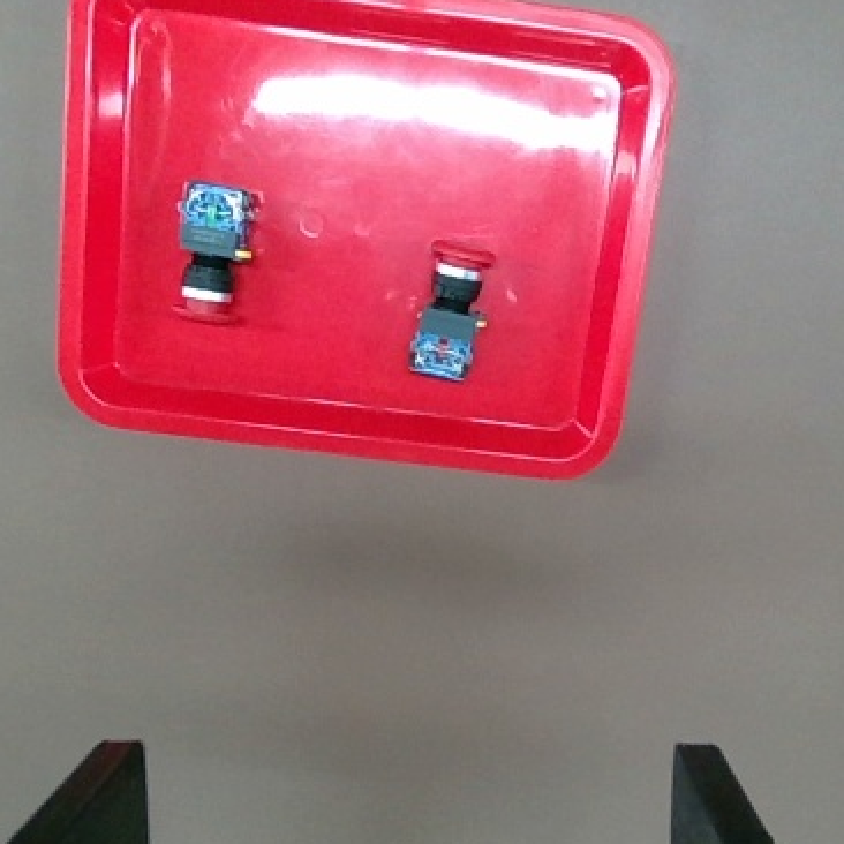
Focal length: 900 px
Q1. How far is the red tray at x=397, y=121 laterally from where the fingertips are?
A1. About 3.2 cm to the left, I think.

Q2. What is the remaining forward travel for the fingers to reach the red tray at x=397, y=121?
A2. 37.7 cm along the approach axis.

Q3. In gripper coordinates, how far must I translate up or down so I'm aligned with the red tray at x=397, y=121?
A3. It's 20.8 cm up.

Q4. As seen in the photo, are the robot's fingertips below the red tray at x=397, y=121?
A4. Yes.

